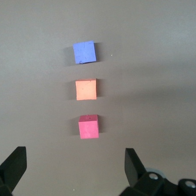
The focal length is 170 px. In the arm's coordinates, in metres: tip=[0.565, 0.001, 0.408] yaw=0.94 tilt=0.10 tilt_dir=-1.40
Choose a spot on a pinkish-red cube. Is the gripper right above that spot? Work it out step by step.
Pinkish-red cube: at (89, 126)
Where the gripper would land: (91, 95)
Error right in the picture ≈ -0.009 m
Error up in the picture ≈ -0.101 m
Picture right, in the arm's axes = (cos(yaw), sin(yaw)) = (cos(0.94), sin(0.94)) = (0.590, 0.808)
Picture up, in the arm's axes = (-sin(yaw), cos(yaw)) = (-0.808, 0.590)
Move = error right × picture right + error up × picture up = -0.009 × (0.590, 0.808) + (-0.101) × (-0.808, 0.590) = (0.076, -0.067) m
Goal = tip + move = (0.565, 0.001) + (0.076, -0.067) = (0.641, -0.066) m
Distance to move = √(0.076² + (-0.067)²) = 0.101 m
Lined up (within 0.02 m)? 0.101 ≥ 0.02, so no
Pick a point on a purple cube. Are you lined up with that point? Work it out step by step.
Purple cube: at (85, 52)
Where the gripper would land: (91, 95)
Error right in the picture ≈ -0.015 m
Error up in the picture ≈ 0.129 m
Picture right, in the arm's axes = (cos(yaw), sin(yaw)) = (cos(0.94), sin(0.94)) = (0.590, 0.808)
Picture up, in the arm's axes = (-sin(yaw), cos(yaw)) = (-0.808, 0.590)
Move = error right × picture right + error up × picture up = -0.015 × (0.590, 0.808) + 0.129 × (-0.808, 0.590) = (-0.113, 0.064) m
Goal = tip + move = (0.565, 0.001) + (-0.113, 0.064) = (0.452, 0.065) m
Distance to move = √((-0.113)² + 0.064²) = 0.130 m
Lined up (within 0.02 m)? 0.130 ≥ 0.02, so no
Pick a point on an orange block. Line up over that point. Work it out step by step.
Orange block: at (86, 89)
Where the gripper would land: (91, 95)
Error right in the picture ≈ -0.014 m
Error up in the picture ≈ 0.019 m
Picture right, in the arm's axes = (cos(yaw), sin(yaw)) = (cos(0.94), sin(0.94)) = (0.590, 0.808)
Picture up, in the arm's axes = (-sin(yaw), cos(yaw)) = (-0.808, 0.590)
Move = error right × picture right + error up × picture up = -0.014 × (0.590, 0.808) + 0.019 × (-0.808, 0.590) = (-0.024, 0.000) m
Goal = tip + move = (0.565, 0.001) + (-0.024, 0.000) = (0.541, 0.001) m
Distance to move = √((-0.024)² + 0.000²) = 0.024 m
Lined up already (within 0.02 m)? 0.024 ≥ 0.02, so no
